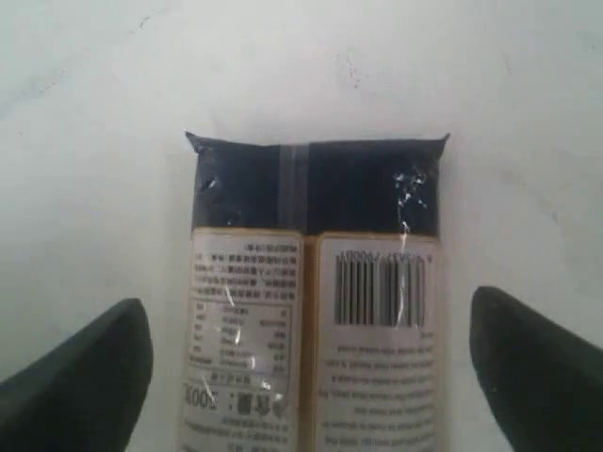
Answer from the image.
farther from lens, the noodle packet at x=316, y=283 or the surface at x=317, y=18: The surface at x=317, y=18
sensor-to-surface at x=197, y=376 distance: 15 centimeters
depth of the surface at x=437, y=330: 15 centimeters
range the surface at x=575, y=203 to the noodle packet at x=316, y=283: 10 centimeters
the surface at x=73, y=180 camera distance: 18 centimeters
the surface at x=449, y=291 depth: 17 centimeters
